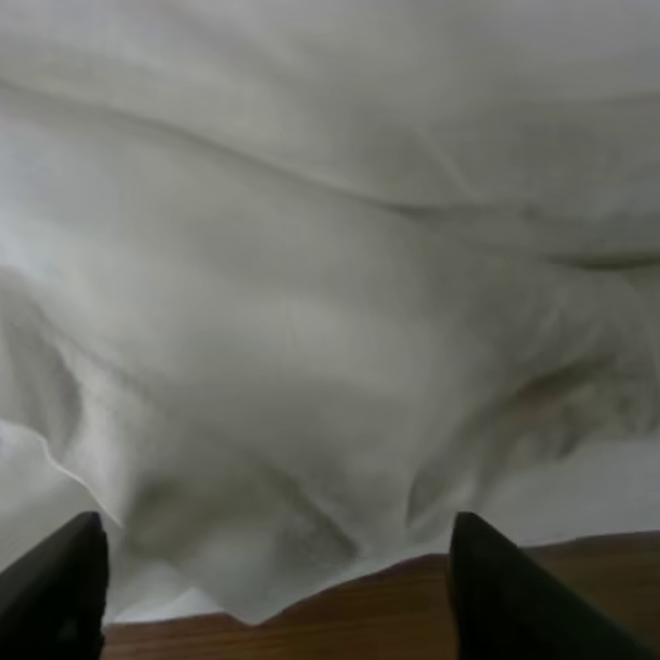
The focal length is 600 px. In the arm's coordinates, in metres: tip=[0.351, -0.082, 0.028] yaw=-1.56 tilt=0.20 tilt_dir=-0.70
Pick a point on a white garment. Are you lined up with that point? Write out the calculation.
White garment: at (138, 250)
Where the gripper would land: (255, 431)
Error right in the picture: about -0.023 m
Error up in the picture: about 0.041 m
Picture right, in the arm's axes = (cos(yaw), sin(yaw)) = (cos(-1.56), sin(-1.56)) = (0.011, -1.000)
Picture up, in the arm's axes = (-sin(yaw), cos(yaw)) = (1.000, 0.011)
Move = error right * picture right + error up * picture up = -0.023 * (0.011, -1.000) + 0.041 * (1.000, 0.011) = (0.041, 0.023) m
Target = tip + move = (0.351, -0.082) + (0.041, 0.023) = (0.392, -0.059) m
Length of the move = sqrt(0.041^2 + 0.023^2) = 0.047 m
Lined up (within 0.02 m)? 0.047 >= 0.02, so no
